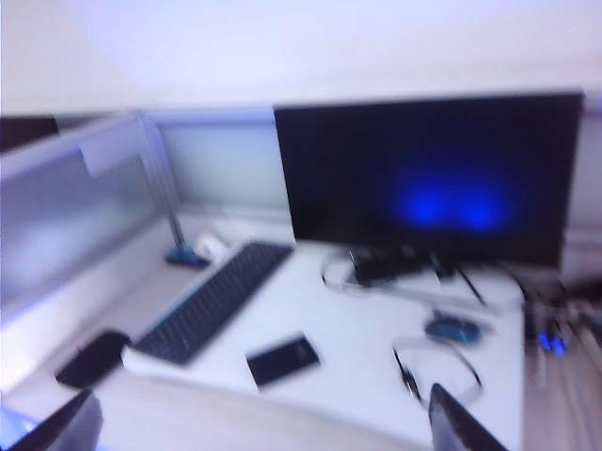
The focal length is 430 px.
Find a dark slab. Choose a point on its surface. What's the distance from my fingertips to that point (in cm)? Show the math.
Where the fingertips would meet: at (266, 390), depth ≈ 9.6 cm
Dark slab: at (282, 360), depth ≈ 77.5 cm
Forward = object depth − fingertip depth = 77.5 − 9.6 = 67.9 cm
Right of the fingertips ≈ -3.4 cm
Down from the fingertips ≈ 21.0 cm
Distance = √(forward² + right² + down²) = √(67.9² + (-3.4)² + 21.0²) = 71.2 cm
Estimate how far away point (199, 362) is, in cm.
81.5
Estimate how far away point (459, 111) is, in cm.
71.7
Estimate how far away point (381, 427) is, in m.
0.643
